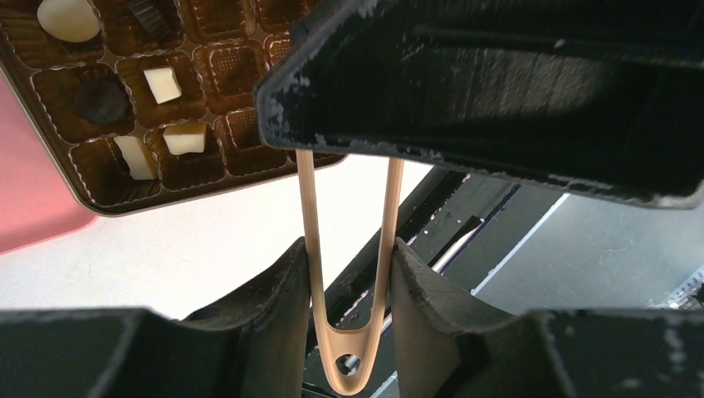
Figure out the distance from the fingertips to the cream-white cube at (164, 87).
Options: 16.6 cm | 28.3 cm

16.6 cm

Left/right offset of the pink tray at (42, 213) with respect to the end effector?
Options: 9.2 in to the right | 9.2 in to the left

9.2 in to the left

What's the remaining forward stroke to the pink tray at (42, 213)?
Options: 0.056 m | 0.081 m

0.081 m

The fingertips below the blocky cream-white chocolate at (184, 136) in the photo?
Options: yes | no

yes

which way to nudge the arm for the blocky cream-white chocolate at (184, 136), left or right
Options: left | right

left

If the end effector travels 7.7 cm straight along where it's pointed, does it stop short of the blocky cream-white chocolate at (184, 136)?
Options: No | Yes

Yes

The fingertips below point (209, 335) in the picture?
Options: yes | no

no

